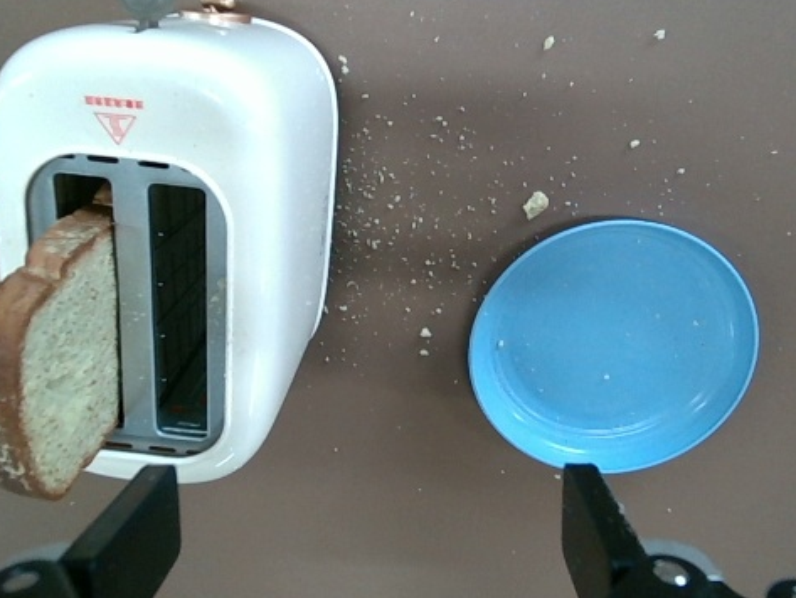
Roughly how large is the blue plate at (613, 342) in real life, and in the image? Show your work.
True size ≈ 19.7 cm
Opposite edges: (470, 345), (758, 345)
Apparent size = 758 − 470 = 288 px
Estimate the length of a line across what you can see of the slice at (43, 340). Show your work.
True size ≈ 10.4 cm
Opposite edges: (43, 236), (43, 497)
Apparent size = 497 − 236 = 261 px
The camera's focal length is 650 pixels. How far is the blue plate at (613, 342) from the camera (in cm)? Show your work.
Distance = focal length × true size ÷ apparent size = 650 × 19.7 ÷ 288 = 44.5 cm
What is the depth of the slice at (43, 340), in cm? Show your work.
Distance = focal length × true size ÷ apparent size = 650 × 10.4 ÷ 261 = 25.9 cm
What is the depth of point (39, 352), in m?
0.242
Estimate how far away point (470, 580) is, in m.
0.555
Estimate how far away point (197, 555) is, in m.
0.556
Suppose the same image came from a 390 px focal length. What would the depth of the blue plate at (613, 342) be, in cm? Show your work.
Distance = focal length × true size ÷ apparent size = 390 × 19.7 ÷ 288 = 26.7 cm
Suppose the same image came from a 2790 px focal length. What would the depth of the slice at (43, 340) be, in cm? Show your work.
Distance = focal length × true size ÷ apparent size = 2790 × 10.4 ÷ 261 = 111.2 cm
